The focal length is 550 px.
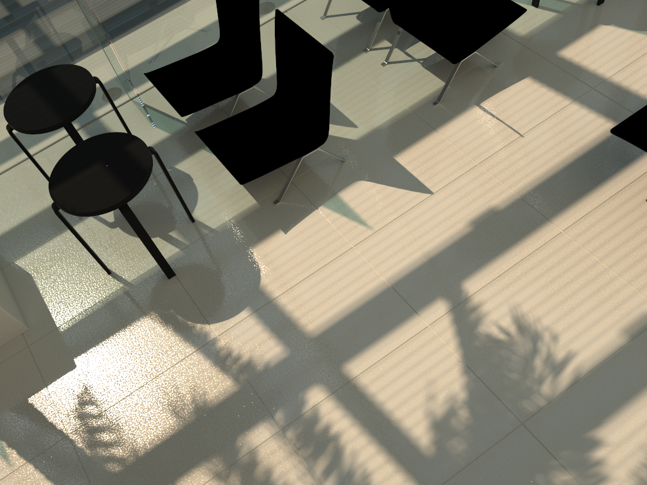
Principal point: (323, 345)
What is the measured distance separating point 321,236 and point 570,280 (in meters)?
1.69

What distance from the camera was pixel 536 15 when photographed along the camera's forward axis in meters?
4.68

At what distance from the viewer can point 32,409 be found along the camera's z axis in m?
3.67

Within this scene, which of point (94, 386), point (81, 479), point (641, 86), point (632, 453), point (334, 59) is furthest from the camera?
point (334, 59)

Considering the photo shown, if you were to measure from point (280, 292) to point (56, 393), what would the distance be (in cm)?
165

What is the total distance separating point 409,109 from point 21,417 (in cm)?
366

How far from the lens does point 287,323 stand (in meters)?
3.67

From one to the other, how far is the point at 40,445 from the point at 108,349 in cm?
75

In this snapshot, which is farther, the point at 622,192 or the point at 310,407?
the point at 622,192

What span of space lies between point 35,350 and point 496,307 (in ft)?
10.4

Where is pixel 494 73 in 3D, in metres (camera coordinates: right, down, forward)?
(1.38, -2.19, 4.44)

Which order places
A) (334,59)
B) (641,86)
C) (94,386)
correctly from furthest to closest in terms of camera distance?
(334,59) > (641,86) > (94,386)

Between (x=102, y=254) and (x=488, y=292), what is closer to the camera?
(x=488, y=292)

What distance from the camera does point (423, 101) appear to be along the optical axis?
4422 mm

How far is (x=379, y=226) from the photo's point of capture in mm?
3921

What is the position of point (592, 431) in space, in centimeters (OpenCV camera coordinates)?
(149, 48, 305)

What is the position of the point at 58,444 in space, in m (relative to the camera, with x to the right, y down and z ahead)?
(-1.69, 0.64, 3.52)

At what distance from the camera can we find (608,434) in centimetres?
303

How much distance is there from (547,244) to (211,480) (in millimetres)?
2620

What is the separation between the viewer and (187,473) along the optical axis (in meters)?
3.30

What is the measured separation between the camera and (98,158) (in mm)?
3547

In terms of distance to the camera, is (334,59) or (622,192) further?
(334,59)

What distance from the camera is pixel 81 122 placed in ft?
16.0
